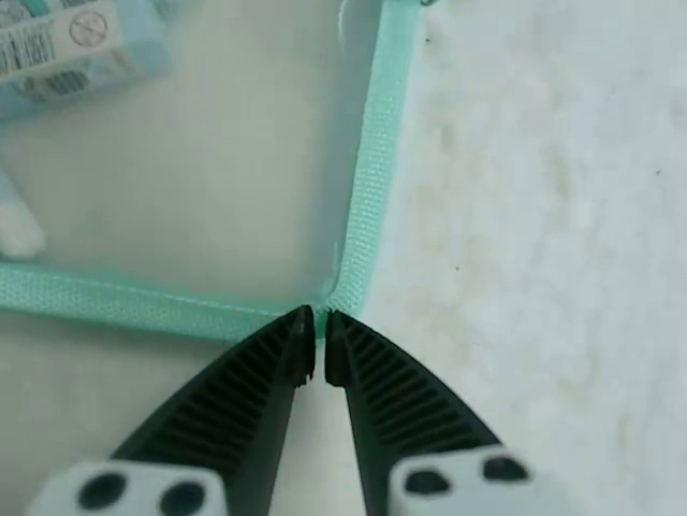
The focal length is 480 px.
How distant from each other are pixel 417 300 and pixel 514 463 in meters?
0.071

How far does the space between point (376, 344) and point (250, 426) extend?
0.038 metres

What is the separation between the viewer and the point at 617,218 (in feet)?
0.497

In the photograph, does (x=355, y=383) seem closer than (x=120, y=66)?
Yes

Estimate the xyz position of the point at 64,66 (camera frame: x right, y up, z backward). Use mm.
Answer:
(-82, 55, -138)

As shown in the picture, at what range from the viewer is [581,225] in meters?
0.151

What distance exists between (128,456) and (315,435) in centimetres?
6.9

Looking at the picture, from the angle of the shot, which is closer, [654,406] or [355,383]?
[355,383]

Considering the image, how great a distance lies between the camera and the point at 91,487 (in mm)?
73

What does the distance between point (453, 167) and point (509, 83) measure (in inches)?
1.29

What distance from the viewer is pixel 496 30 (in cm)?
15.7

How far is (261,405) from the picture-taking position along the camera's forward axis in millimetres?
100

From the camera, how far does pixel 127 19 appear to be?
0.141 metres

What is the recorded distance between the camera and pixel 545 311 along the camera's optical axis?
14.7cm

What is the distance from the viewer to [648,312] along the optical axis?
5.84 inches

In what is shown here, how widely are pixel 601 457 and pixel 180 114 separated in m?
0.165

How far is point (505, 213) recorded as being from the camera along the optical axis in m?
0.148

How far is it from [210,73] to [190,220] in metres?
0.048

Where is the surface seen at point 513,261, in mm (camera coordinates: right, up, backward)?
(49, -1, -148)

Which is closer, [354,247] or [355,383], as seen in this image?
[355,383]

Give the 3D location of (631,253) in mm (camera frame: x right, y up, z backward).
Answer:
(86, 2, -150)
